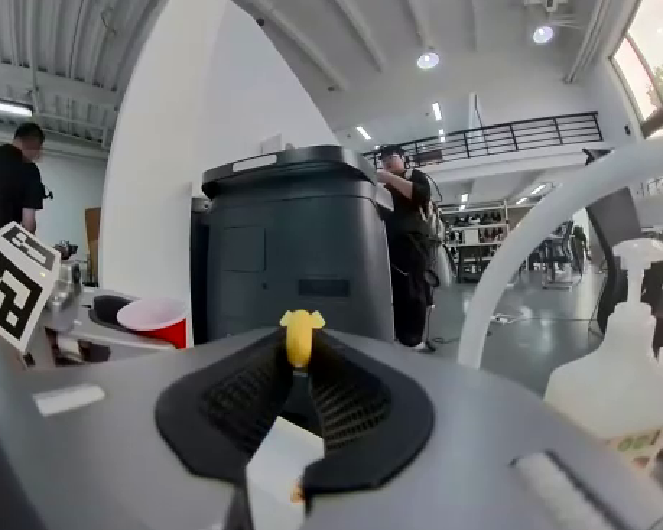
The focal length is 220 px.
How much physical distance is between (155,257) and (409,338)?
153.9 cm

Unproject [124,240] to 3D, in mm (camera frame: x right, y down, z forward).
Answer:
(-492, -35, 388)

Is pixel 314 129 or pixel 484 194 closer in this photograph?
pixel 314 129

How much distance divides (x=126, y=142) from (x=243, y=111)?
5.438 feet

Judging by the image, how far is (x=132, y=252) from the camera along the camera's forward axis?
1.335 ft

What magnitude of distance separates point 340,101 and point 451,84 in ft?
9.412

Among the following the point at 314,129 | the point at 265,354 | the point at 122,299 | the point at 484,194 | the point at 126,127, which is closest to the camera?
the point at 265,354

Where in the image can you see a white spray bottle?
[623,379]

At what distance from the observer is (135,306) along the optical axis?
18.5cm

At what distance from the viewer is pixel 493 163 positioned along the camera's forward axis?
4.138 m

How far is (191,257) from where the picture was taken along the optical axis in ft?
1.979

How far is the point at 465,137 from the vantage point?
435.4 centimetres

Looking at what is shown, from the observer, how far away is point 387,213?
58.0cm

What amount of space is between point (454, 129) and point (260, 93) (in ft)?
16.669

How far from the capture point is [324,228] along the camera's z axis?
49.6 centimetres

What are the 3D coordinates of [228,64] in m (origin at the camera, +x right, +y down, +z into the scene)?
(-0.918, -1.821, 1.325)

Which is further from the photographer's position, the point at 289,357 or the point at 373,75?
the point at 373,75

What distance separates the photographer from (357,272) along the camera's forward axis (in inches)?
19.71
